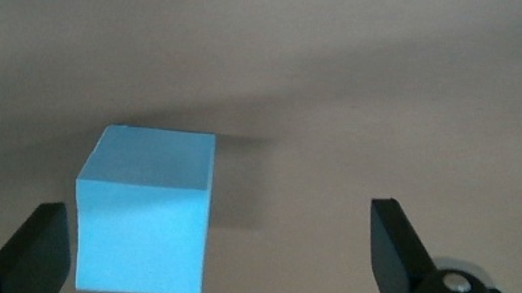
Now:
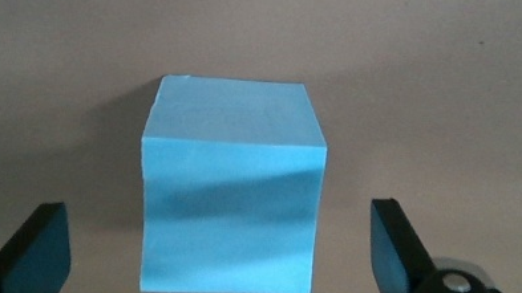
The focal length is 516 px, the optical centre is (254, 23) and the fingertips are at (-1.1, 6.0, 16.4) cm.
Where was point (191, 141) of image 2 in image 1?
[110, 181]
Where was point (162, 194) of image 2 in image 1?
[91, 220]
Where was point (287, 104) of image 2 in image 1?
[193, 151]
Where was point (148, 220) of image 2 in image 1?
[80, 239]
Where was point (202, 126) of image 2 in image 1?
[121, 170]
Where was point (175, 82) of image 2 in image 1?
[115, 132]
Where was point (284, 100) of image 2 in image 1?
[193, 148]
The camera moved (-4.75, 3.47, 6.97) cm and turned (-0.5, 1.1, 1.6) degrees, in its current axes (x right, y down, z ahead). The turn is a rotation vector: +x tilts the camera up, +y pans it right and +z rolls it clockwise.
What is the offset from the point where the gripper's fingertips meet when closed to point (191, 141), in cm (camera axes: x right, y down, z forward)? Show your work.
In image 1: (110, 181)
Lens distortion: small
Corrected for the turn = (110, 181) rotated by (0.5, -1.1, -1.6) degrees = (104, 181)
Disparity in x = 104 - 191 = -87 px
Pixels from centre = 104 - 254 = -150 px
Depth = (focal length · move right - pixels from centre · move ahead) / disparity = (516 · (-4.75) - (-150) · 6.97) / (-87) = (-2451 - (-1045.5)) / (-87) = -1405.5 / (-87) = 16.2 cm
Right of the camera = (x - centre x) · depth / focal length = (191 - 254) · 16.2 / 516 = -2.0 cm
Down from the camera = (y - centre y) · depth / focal length = (141 - 23) · 16.2 / 516 = 3.7 cm
Offset = (right, down, depth) - fingertips = (-2.0, 3.7, 16.2) - (-1.1, 6.0, 16.4) = (-0.9, -2.3, -0.2) cm
If I closed now, would that point be between the fingertips? no
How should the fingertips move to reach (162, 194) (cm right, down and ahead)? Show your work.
In image 1: (91, 220)
Lens distortion: small
Corrected for the turn = (91, 220) rotated by (0.5, -1.1, -1.6) degrees = (86, 221)
Disparity in x = 86 - 162 = -76 px
Pixels from centre = 86 - 254 = -168 px
Depth = (focal length · move right - pixels from centre · move ahead) / disparity = (516 · (-4.75) - (-168) · 6.97) / (-76) = (-2451 - (-1170.96)) / (-76) = -1280.04 / (-76) = 16.8 cm
Right of the camera = (x - centre x) · depth / focal length = (162 - 254) · 16.8 / 516 = -3.0 cm
Down from the camera = (y - centre y) · depth / focal length = (194 - 23) · 16.8 / 516 = 5.6 cm
Offset = (right, down, depth) - fingertips = (-3.0, 5.6, 16.8) - (-1.1, 6.0, 16.4) = (-1.9, -0.4, 0.4) cm
If I closed now, would that point be between the fingertips? yes
